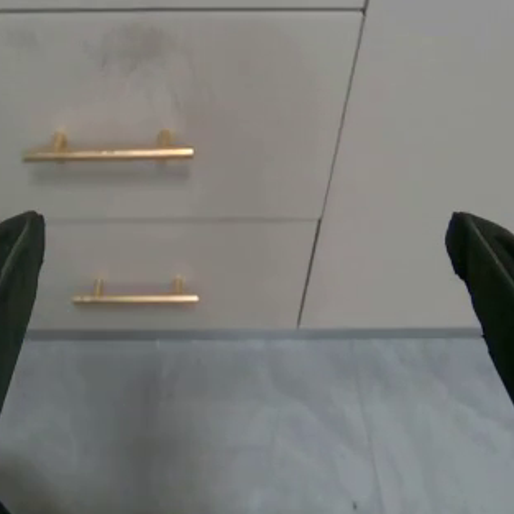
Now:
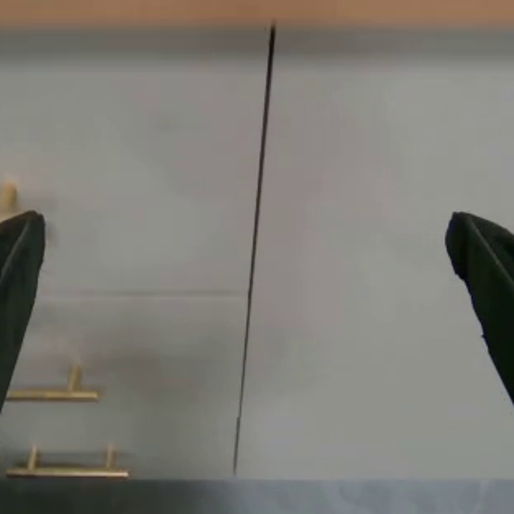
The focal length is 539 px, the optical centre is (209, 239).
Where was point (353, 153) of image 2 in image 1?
out of view
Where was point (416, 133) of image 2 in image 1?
out of view
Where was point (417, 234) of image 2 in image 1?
out of view
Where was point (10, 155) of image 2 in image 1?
out of view
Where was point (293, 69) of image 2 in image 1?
out of view
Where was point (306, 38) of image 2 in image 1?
out of view
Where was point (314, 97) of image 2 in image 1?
out of view
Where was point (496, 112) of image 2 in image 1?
out of view
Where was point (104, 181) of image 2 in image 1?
out of view
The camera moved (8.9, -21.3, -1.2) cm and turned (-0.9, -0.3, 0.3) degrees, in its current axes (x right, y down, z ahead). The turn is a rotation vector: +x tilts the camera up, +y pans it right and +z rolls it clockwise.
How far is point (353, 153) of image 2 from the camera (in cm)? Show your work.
Match in image 1: out of view, so can't triangulate
Depth by eye: about 36.3 cm
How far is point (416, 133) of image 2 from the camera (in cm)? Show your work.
Match in image 1: out of view, so can't triangulate
Depth by eye: about 34.6 cm
